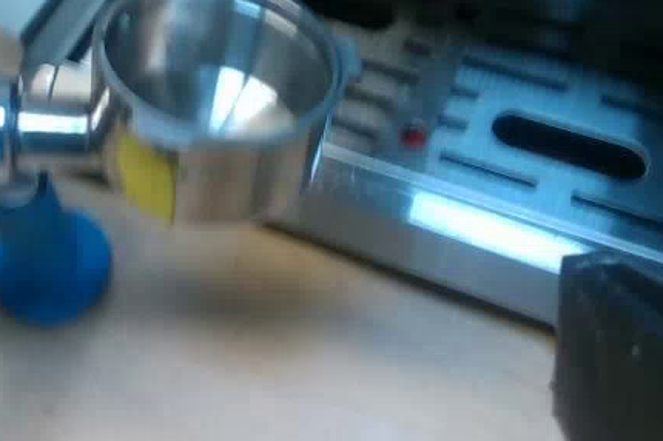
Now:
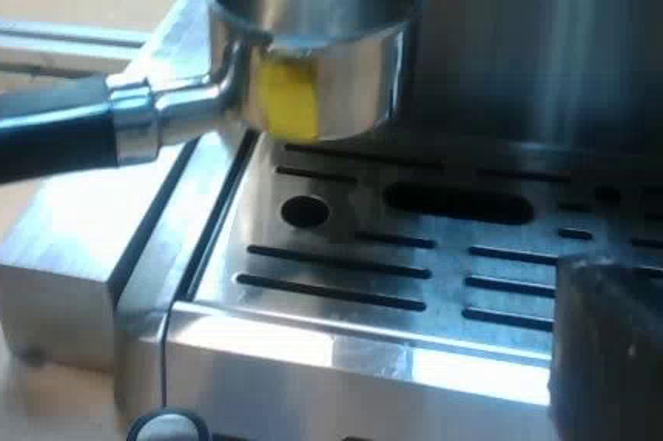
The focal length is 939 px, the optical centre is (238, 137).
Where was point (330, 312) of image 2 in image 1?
hidden
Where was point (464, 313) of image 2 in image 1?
hidden
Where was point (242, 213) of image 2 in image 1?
out of view
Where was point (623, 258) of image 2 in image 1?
[447, 72]
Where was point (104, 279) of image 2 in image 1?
[16, 31]
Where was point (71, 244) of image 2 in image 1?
out of view
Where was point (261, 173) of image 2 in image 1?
out of view
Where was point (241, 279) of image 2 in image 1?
hidden
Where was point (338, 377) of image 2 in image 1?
hidden
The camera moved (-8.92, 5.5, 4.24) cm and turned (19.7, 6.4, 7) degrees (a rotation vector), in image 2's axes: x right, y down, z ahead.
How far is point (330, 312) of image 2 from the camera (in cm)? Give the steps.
Match in image 1: hidden, so can't triangulate
Depth ≈ 32.0 cm
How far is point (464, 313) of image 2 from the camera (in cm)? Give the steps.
Match in image 1: hidden, so can't triangulate
Depth ≈ 31.9 cm
